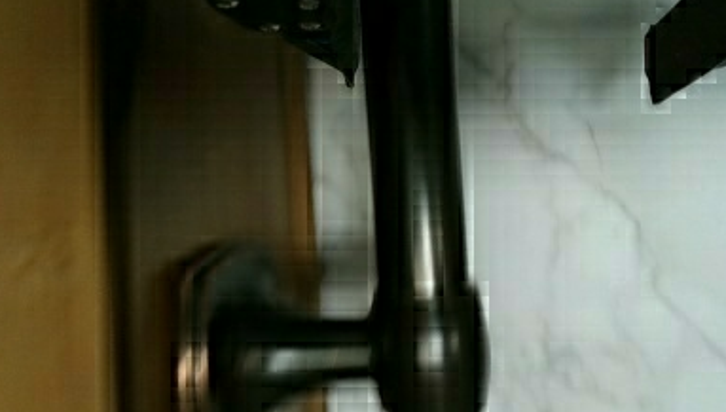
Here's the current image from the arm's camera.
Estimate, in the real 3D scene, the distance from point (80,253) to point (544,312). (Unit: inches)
Around 6 inches
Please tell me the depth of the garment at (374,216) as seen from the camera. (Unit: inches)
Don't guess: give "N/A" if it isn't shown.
N/A
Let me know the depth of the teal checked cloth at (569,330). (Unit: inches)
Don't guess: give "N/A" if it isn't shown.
N/A
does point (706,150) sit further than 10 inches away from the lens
No
